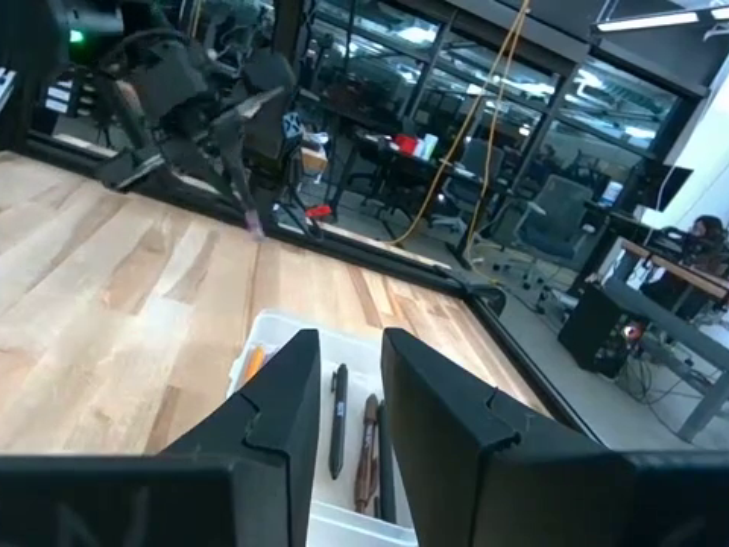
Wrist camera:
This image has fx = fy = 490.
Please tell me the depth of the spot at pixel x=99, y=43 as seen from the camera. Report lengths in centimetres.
Estimated at 35.0 centimetres.
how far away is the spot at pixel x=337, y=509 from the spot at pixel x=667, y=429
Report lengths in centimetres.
That's roughly 327.7 centimetres.
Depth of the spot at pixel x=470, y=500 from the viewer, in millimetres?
Approximately 68 millimetres.
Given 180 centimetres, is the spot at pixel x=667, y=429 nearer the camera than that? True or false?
False
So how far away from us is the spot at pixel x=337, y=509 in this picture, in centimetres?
About 27.0 centimetres from the camera.
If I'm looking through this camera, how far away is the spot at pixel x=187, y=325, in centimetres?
It's roughly 43.9 centimetres from the lens.
